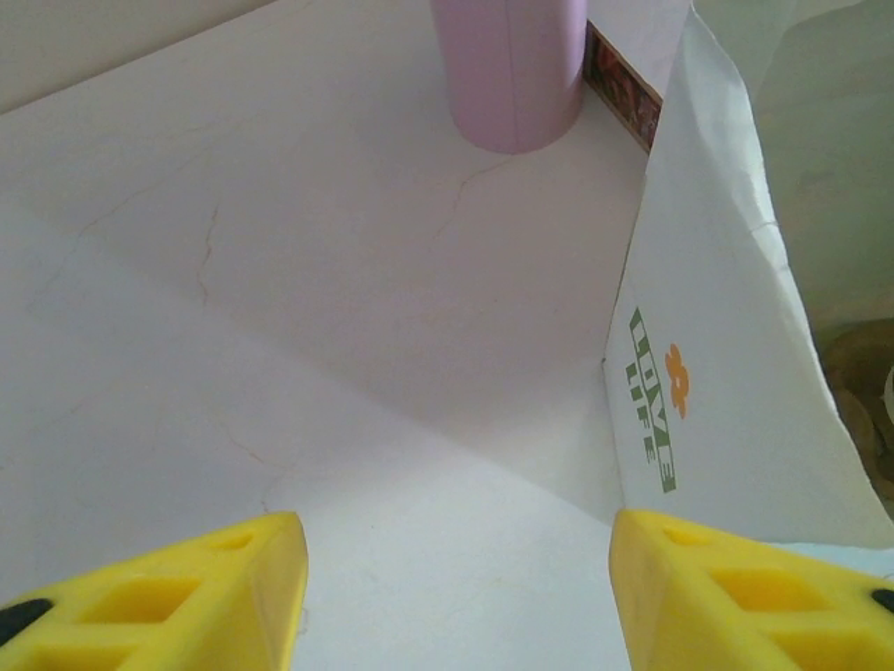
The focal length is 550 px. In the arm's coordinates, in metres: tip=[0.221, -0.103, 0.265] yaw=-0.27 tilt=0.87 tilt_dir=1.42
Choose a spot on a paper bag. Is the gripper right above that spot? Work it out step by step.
Paper bag: at (756, 432)
Going straight down, the gripper lands at: (517, 565)
Offset right in the image ≈ 0.069 m
Offset up in the image ≈ 0.025 m
Image right, in the arm's axes = (cos(yaw), sin(yaw)) = (cos(-0.27), sin(-0.27)) = (0.964, -0.267)
Image up, in the arm's axes = (-sin(yaw), cos(yaw)) = (0.267, 0.964)
Move = offset right × image right + offset up × image up = 0.069 × (0.964, -0.267) + 0.025 × (0.267, 0.964) = (0.073, 0.006) m
New position = tip + move = (0.221, -0.103) + (0.073, 0.006) = (0.294, -0.097) m
Distance to move = √(0.073² + 0.006²) = 0.073 m
Lined up (within 0.02 m)? 0.073 ≥ 0.02, so no
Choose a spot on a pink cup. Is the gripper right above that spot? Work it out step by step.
Pink cup: at (513, 52)
Going straight down, the gripper lands at: (517, 565)
Offset right in the image ≈ 0.018 m
Offset up in the image ≈ 0.294 m
Image right, in the arm's axes = (cos(yaw), sin(yaw)) = (cos(-0.27), sin(-0.27)) = (0.964, -0.267)
Image up, in the arm's axes = (-sin(yaw), cos(yaw)) = (0.267, 0.964)
Move = offset right × image right + offset up × image up = 0.018 × (0.964, -0.267) + 0.294 × (0.267, 0.964) = (0.096, 0.279) m
New position = tip + move = (0.221, -0.103) + (0.096, 0.279) = (0.317, 0.176) m
Distance to move = √(0.096² + 0.279²) = 0.295 m
Lined up (within 0.02 m)? 0.295 ≥ 0.02, so no
